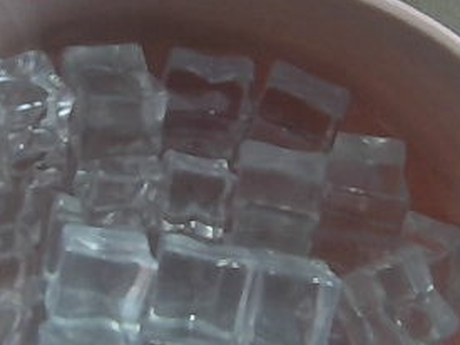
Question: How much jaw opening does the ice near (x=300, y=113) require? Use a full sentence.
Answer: A grasp on the ice near (x=300, y=113) requires a jaw opening of about 2.2 centimetres.

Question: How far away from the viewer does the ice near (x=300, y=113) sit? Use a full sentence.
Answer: The ice near (x=300, y=113) lies at roughly 20.5 centimetres from the camera.

